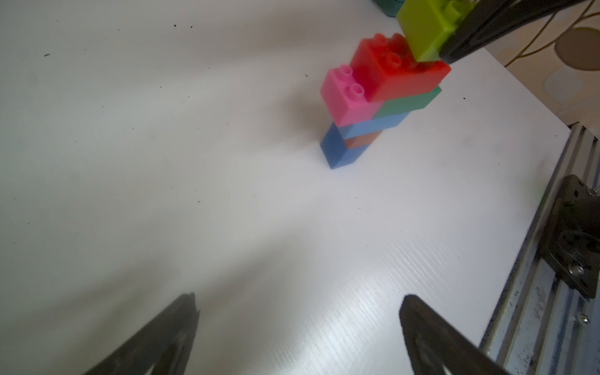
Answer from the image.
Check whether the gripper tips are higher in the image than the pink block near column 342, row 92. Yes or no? No
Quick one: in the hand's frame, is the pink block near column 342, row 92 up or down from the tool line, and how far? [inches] 3.0 in up
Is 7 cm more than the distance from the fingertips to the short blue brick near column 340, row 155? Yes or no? No
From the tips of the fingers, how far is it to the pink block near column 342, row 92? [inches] 4.9 in
